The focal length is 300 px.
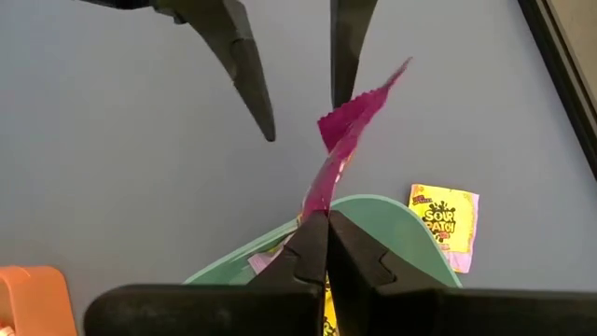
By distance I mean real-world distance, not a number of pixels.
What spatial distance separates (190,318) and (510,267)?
38.0cm

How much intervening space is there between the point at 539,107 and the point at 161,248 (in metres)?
0.445

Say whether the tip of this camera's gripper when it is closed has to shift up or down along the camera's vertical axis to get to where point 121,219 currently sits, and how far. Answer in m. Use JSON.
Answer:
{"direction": "down", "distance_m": 0.029}

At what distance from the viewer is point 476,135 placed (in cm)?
33.8

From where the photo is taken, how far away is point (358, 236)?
83 mm

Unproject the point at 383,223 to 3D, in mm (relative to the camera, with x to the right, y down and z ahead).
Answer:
(57, 37, 206)

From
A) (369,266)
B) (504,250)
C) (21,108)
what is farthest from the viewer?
(504,250)

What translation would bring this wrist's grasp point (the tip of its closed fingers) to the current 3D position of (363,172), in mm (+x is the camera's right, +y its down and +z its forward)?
(54, -15, 208)

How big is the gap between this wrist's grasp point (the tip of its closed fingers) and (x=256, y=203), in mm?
198

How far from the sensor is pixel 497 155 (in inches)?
13.30

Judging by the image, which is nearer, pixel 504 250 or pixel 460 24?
pixel 504 250

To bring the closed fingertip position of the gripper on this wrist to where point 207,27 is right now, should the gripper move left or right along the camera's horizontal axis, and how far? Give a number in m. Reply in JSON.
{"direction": "left", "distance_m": 0.051}

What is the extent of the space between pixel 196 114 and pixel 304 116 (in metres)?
0.111

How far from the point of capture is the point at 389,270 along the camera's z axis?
6.4 cm

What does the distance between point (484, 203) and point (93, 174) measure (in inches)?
15.82

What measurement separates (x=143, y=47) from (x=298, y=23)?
0.165m

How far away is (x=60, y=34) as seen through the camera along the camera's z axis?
0.301 m

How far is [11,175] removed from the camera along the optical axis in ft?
0.910

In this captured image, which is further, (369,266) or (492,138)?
(492,138)

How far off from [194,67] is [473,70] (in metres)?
0.315

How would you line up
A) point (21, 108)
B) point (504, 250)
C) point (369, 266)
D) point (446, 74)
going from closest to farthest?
1. point (369, 266)
2. point (21, 108)
3. point (504, 250)
4. point (446, 74)

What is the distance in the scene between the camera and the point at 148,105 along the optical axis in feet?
0.989

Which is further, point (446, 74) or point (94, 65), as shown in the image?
point (446, 74)

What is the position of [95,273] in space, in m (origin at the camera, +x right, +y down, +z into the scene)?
(-0.188, 0.096, 0.273)

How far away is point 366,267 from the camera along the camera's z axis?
0.066m

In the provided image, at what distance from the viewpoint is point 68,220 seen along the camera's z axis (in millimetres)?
277

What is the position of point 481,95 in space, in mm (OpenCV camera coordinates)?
(209, -85, 347)
